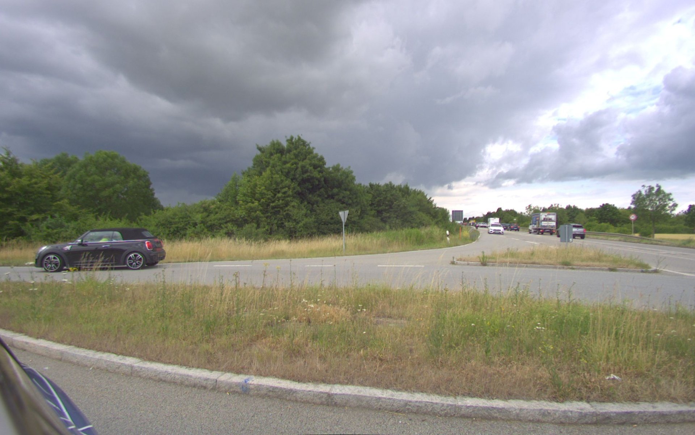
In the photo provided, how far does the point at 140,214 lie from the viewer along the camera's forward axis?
2861 centimetres

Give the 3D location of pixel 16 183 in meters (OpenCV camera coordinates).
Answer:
(-20.10, -1.96, 22.31)

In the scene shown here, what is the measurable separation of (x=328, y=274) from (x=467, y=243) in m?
18.2

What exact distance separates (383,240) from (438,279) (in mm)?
14541

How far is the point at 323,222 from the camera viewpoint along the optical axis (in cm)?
3088

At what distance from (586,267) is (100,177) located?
34.3m

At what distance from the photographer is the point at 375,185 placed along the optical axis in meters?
40.8

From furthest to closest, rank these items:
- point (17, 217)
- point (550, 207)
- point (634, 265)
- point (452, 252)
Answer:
point (550, 207), point (17, 217), point (452, 252), point (634, 265)

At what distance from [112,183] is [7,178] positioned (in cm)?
670

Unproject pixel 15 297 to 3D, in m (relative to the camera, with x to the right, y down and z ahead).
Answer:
(-5.25, 1.27, 5.80)

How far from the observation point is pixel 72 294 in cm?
642

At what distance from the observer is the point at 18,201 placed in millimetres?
23011

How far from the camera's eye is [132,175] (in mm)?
32725

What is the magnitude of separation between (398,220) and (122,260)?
3118 cm

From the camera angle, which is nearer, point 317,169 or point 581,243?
point 581,243

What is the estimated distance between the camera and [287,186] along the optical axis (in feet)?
102

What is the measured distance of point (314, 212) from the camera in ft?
107

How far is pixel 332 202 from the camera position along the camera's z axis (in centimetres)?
3364

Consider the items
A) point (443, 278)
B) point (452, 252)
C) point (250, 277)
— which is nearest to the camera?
point (443, 278)

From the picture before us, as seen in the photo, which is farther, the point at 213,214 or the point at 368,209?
the point at 368,209

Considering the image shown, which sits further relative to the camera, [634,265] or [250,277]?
[634,265]

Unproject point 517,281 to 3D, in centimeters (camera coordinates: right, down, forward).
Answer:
(433, 156, 892)

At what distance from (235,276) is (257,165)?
2635 centimetres
